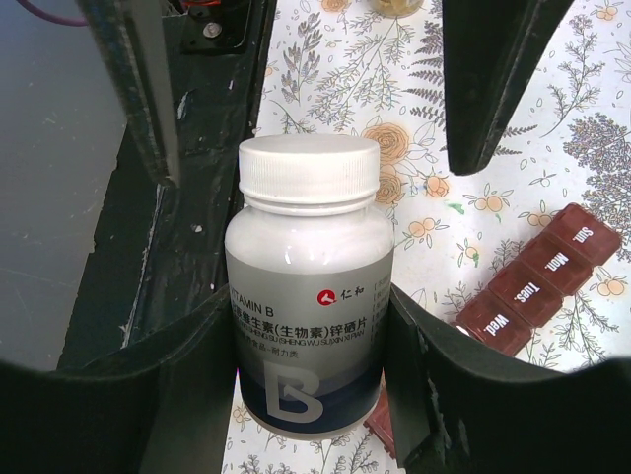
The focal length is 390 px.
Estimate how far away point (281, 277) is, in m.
0.098
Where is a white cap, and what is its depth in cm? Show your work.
Position in the image: (310, 168)
Opposite edges: (240, 169), (379, 169)
Size in the image = 379 - 240 = 139 px
Actual size ≈ 3.6 cm
Depth = focal length * actual size / size in the image = 390 * 3.6 / 139 = 10.1 cm
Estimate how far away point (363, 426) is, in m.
0.251
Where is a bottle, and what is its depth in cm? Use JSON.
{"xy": [310, 246], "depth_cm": 9.7}
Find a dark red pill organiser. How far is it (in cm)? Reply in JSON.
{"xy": [526, 291], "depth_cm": 24.2}
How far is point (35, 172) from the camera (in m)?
0.371
